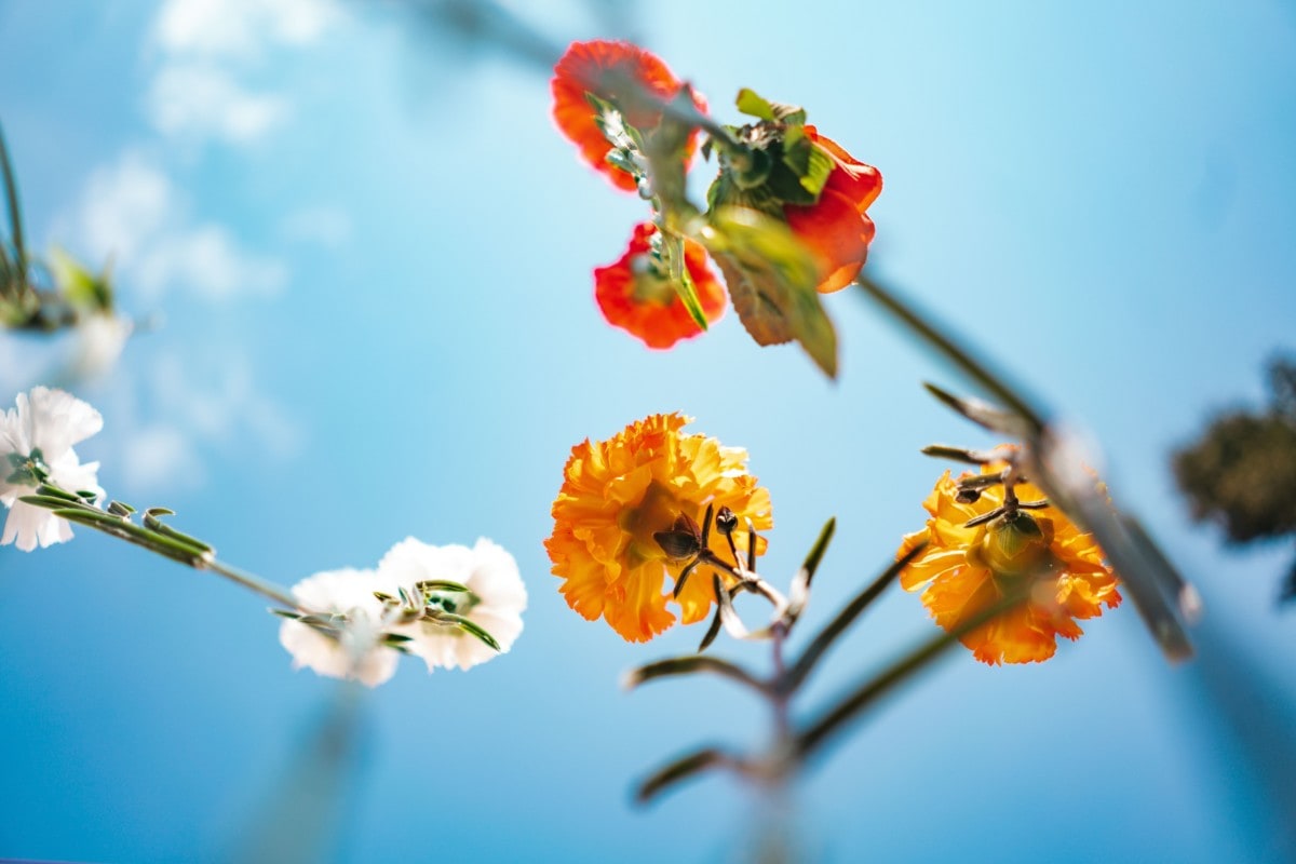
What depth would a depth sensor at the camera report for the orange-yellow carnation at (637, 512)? 255 millimetres
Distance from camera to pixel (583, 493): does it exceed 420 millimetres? No
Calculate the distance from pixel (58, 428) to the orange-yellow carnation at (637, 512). 148 millimetres
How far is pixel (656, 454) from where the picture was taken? 253 millimetres
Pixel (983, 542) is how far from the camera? 242 millimetres
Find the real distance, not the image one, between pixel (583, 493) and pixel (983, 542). 101 millimetres
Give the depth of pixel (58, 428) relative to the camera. 247 millimetres
